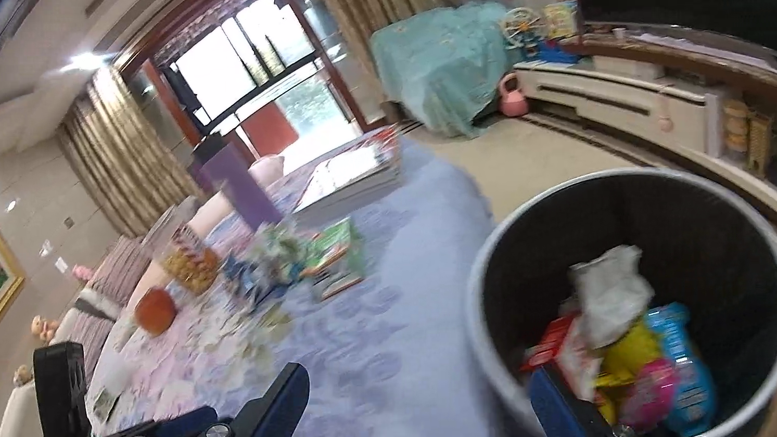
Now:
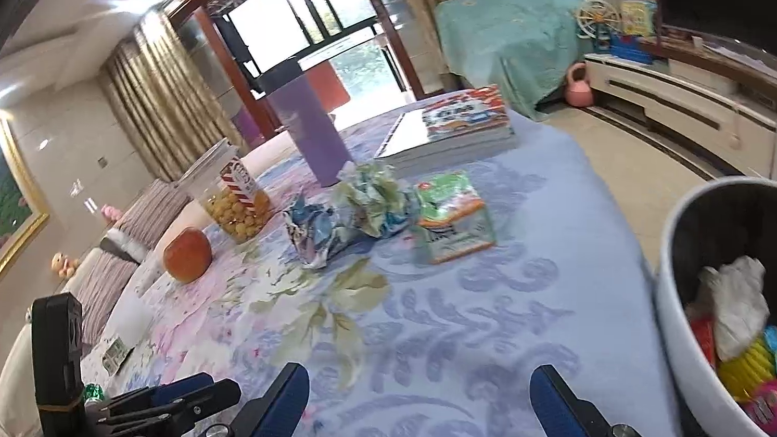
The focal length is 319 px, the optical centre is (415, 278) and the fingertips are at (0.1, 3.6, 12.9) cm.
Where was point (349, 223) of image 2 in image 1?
[267, 274]
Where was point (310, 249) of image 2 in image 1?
[242, 298]
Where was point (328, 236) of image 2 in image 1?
[252, 286]
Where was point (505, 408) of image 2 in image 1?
[358, 402]
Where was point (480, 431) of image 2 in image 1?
[342, 419]
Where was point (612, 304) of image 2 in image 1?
[434, 315]
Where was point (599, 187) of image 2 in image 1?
[462, 214]
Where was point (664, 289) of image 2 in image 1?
[464, 300]
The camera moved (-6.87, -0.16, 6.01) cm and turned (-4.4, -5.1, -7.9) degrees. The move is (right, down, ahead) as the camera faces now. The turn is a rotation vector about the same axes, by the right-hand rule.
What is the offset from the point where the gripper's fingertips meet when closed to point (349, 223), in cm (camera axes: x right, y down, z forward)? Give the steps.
In image 1: (267, 274)
Lens distortion: too large to triangulate
Depth by eye ≈ 25.4 cm
Right of the camera ≈ -5.4 cm
Down from the camera ≈ -4.5 cm
Offset = (right, down, depth) − fingertips = (-5.4, -4.5, 25.4) − (0.1, 3.6, 12.9) = (-5.5, -8.1, 12.5) cm
If I closed now, would that point be between the fingertips? no
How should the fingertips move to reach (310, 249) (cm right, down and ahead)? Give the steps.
In image 1: (242, 298)
Lens distortion: too large to triangulate
Depth by eye ≈ 26.4 cm
Right of the camera ≈ -9.1 cm
Down from the camera ≈ -2.5 cm
Offset = (right, down, depth) − fingertips = (-9.1, -2.5, 26.4) − (0.1, 3.6, 12.9) = (-9.2, -6.1, 13.5) cm
If I closed now, would that point be between the fingertips? no
